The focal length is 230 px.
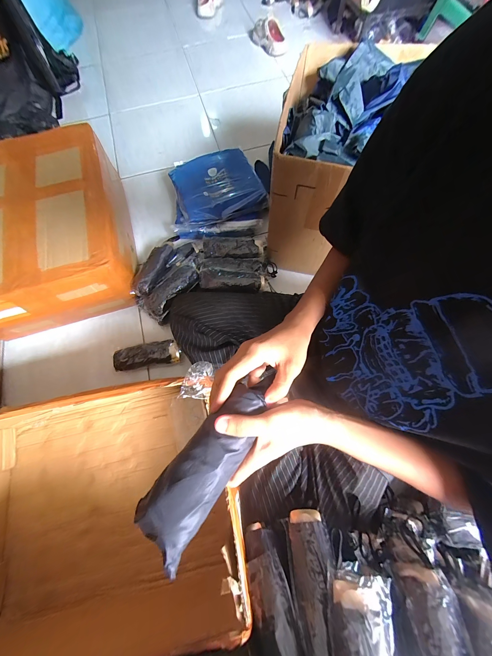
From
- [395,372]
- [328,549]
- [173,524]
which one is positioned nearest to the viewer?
[173,524]

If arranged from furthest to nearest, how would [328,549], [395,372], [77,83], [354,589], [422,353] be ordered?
1. [77,83]
2. [328,549]
3. [354,589]
4. [395,372]
5. [422,353]

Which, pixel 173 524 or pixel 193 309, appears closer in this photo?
pixel 173 524

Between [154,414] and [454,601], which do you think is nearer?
[454,601]

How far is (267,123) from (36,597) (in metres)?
1.818

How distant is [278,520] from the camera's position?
396 millimetres

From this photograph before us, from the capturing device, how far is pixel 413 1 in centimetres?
85.1

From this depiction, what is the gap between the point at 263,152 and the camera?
888 mm

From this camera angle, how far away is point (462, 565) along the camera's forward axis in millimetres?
380

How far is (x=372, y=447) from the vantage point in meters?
0.262

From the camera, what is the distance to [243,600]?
0.336m

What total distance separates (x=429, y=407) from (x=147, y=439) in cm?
58.5

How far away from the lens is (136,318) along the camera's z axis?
67.7 centimetres

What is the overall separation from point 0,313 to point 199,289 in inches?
17.81

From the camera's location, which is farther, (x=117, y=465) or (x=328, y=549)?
(x=117, y=465)

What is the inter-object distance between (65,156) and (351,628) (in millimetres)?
1111

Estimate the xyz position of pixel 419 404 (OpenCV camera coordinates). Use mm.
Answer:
(178, 79, 238)

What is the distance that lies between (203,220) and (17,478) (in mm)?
816

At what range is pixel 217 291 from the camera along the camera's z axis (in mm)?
608

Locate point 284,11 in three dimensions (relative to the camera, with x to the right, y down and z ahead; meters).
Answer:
(0.211, -1.740, 1.273)

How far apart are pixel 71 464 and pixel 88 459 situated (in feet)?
0.133

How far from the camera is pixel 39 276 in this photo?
20.29 inches

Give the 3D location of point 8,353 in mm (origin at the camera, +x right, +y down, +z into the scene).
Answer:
(-700, 74, 683)
